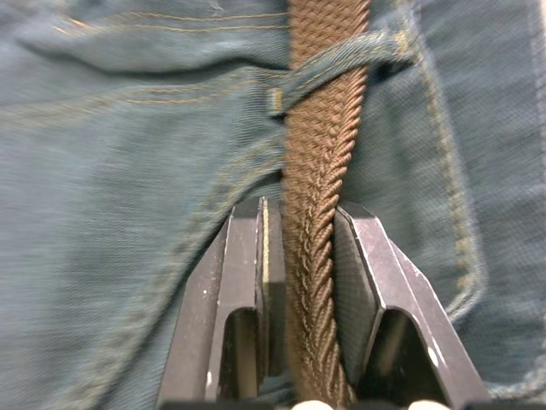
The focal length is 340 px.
Query: Of the two, the point at x=115, y=47 and the point at x=298, y=110, which is closest to the camera?
Result: The point at x=298, y=110
Query: Seen from the camera, which is farther off, the point at x=155, y=63 or the point at x=238, y=284?
Result: The point at x=155, y=63
Query: At what distance from the camera does the point at x=517, y=368 appear?
Result: 3.0 in
Query: How far is it from the point at x=238, y=284 over to the point at x=323, y=378?
Result: 1.1 in
Query: Distance between the point at x=115, y=47 and the point at x=298, y=110 please
Result: 3.3 in
Query: The point at x=323, y=378 is how far from the camera?
Result: 2.7 in
Query: Can you tell how far the point at x=456, y=339 is from the camera?
Result: 2.3 in
